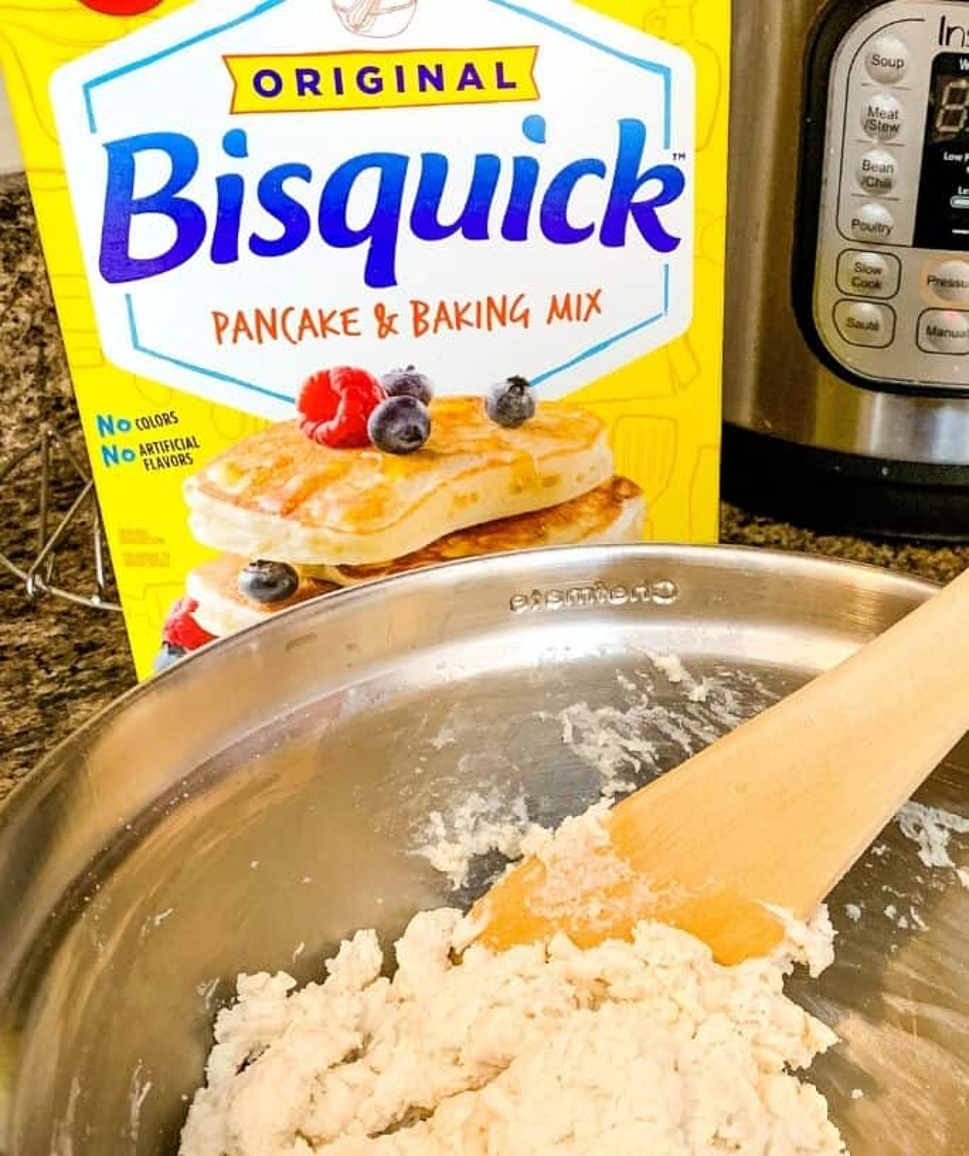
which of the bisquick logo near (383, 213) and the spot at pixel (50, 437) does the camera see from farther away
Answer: The spot at pixel (50, 437)
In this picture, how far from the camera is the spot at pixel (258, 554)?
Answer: 51.8 cm
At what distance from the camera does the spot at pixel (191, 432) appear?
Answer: 51.4 cm
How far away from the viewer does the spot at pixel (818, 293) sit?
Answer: 55.2 cm
